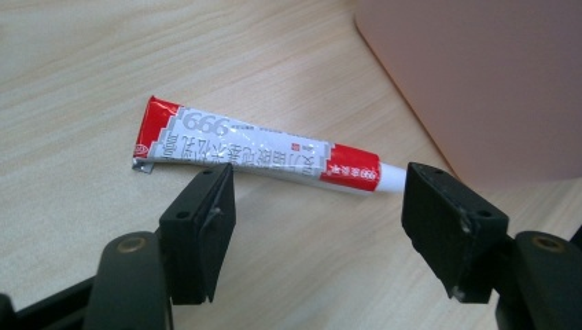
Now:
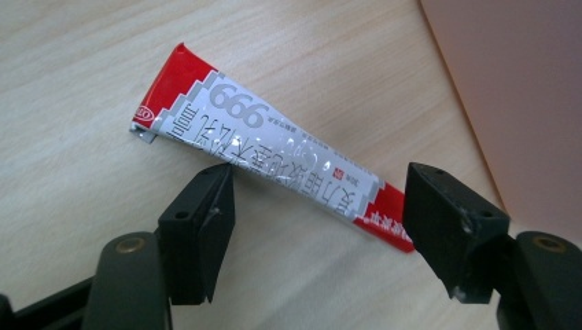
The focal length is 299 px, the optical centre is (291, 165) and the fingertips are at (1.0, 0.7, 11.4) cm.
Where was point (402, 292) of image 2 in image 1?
[377, 246]
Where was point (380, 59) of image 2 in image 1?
[333, 66]
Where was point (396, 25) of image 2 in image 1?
[342, 44]
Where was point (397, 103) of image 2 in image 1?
[350, 95]
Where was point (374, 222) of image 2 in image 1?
[335, 172]
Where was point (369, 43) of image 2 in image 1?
[323, 55]
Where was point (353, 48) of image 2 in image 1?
[310, 59]
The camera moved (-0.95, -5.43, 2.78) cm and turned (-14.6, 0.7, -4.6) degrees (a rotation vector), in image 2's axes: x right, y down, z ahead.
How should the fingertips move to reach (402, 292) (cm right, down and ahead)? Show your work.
Match in image 1: (377, 246)
Lens distortion: small
Corrected for the turn = (377, 246) rotated by (14.6, -0.7, 4.6) degrees = (366, 174)
Disparity in y = 174 - 292 = -118 px
Pixels from centre = 174 - 165 = 9 px
Depth = (focal length · move down - pixels from centre · move ahead) / disparity = (299 · (-5.43) - 9 · 2.78) / (-118) = (-1623.57 - 25.02) / (-118) = -1648.59 / (-118) = 14.0 cm
Right of the camera = (x - centre x) · depth / focal length = (402 - 291) · 14.0 / 299 = 5.2 cm
Down from the camera = (y - centre y) · depth / focal length = (292 - 165) · 14.0 / 299 = 5.9 cm
Offset = (right, down, depth) - fingertips = (5.2, 5.9, 14.0) - (1.0, 0.7, 11.4) = (4.2, 5.2, 2.6) cm
Would the fingertips close on that exact spot? no
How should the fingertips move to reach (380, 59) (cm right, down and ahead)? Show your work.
Match in image 1: (333, 66)
Lens distortion: small
Corrected for the turn = (333, 66) rotated by (14.6, -0.7, 4.6) degrees = (347, -24)
Disparity in y = -24 - 59 = -83 px
Pixels from centre = -24 - 165 = -189 px
Depth = (focal length · move down - pixels from centre · move ahead) / disparity = (299 · (-5.43) - (-189) · 2.78) / (-83) = (-1623.57 - (-525.42)) / (-83) = -1098.15 / (-83) = 13.2 cm
Right of the camera = (x - centre x) · depth / focal length = (380 - 291) · 13.2 / 299 = 3.9 cm
Down from the camera = (y - centre y) · depth / focal length = (59 - 165) · 13.2 / 299 = -4.7 cm
Offset = (right, down, depth) - fingertips = (3.9, -4.7, 13.2) - (1.0, 0.7, 11.4) = (2.9, -5.4, 1.8) cm
Would the fingertips close on that exact spot? no
